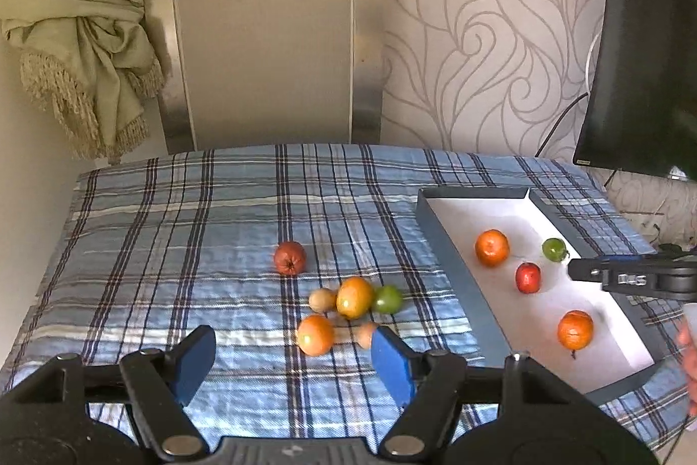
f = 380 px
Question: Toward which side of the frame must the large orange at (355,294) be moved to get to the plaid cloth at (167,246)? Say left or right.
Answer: left

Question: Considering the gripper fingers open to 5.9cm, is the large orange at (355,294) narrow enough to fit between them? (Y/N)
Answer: Y

